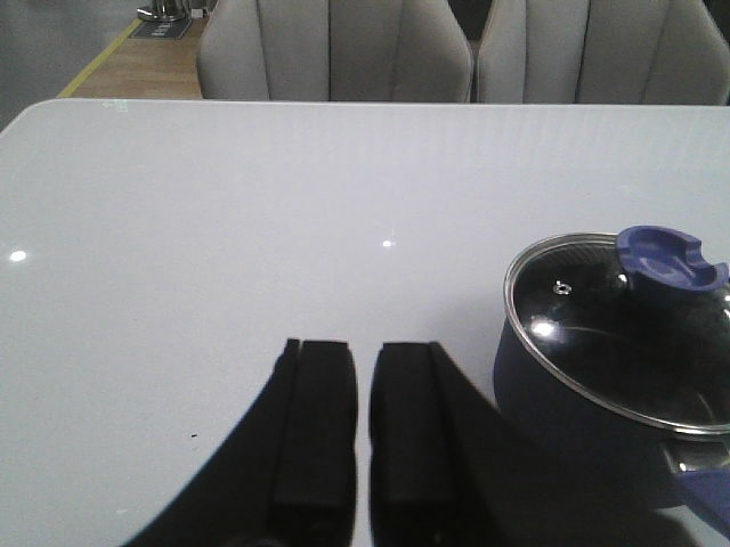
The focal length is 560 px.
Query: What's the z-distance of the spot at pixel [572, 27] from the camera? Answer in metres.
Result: 1.094 m
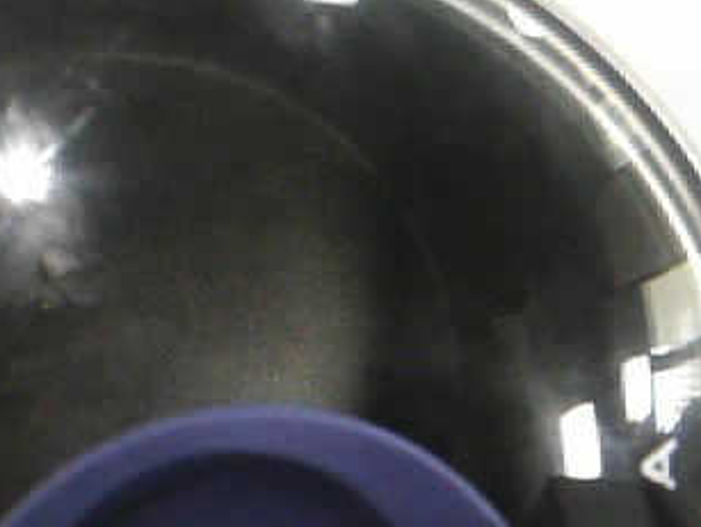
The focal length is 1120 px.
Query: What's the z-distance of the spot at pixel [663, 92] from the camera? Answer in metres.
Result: 0.255 m
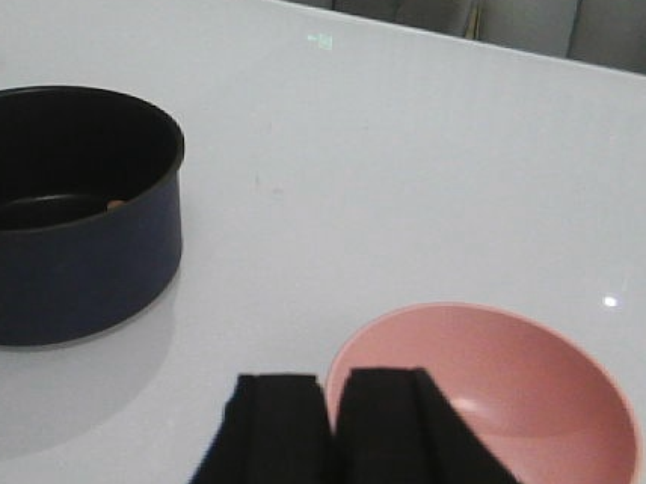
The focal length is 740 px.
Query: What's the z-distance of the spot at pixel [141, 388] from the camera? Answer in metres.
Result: 0.398 m
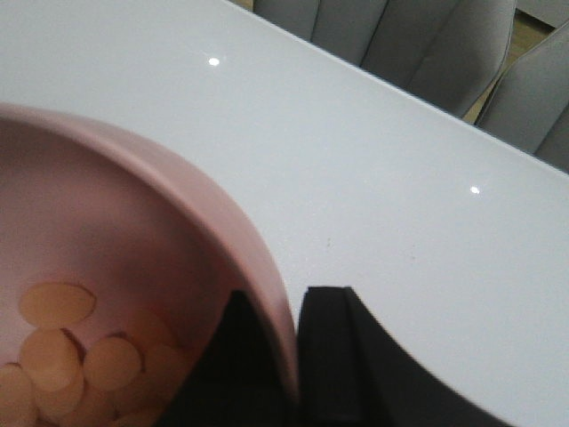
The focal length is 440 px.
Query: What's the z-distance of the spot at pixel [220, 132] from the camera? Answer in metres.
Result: 0.514 m
